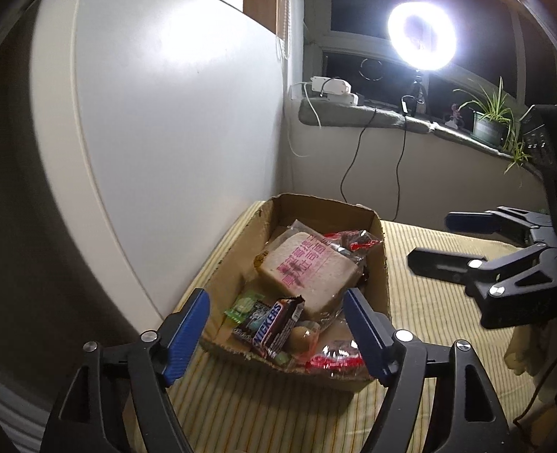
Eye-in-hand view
Q: Along the viewing direction, how far away is the wrapped bread slice at pixel (310, 271)?
A: I'd say 24.0 cm.
Q: Range to the striped cloth at pixel (435, 312)?
A: It's roughly 23.3 cm from the lens.
Q: Tell me the distance from the viewpoint to the round brown sweet at pixel (301, 336).
A: The round brown sweet at pixel (301, 336) sits about 19.0 cm away.
Q: Does the point at (285, 147) appear closer to the camera than the white cabinet at pixel (172, 136) in this picture? (yes/no)
A: No
Q: Depth-wise, the point at (243, 287) or the cardboard box at pixel (384, 278): which comes first?
A: The cardboard box at pixel (384, 278) sits closer.
Q: I'd like the distance from the camera to the green candy packet at pixel (245, 305).
A: The green candy packet at pixel (245, 305) sits about 23.9 cm away.
Q: Is distance camera to the point at (165, 304) smaller than 17 cm? (yes/no)
A: No
Q: i need the depth for the point at (409, 272)
A: 29.7 cm.
